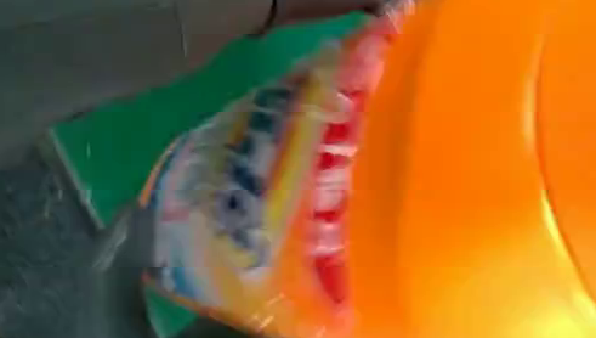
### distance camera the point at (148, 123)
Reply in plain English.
27.1 cm from the camera.

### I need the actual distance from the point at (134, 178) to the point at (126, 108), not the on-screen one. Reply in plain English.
Straight line: 3.6 cm.

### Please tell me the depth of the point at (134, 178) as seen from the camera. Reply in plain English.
It's about 27.4 cm away.

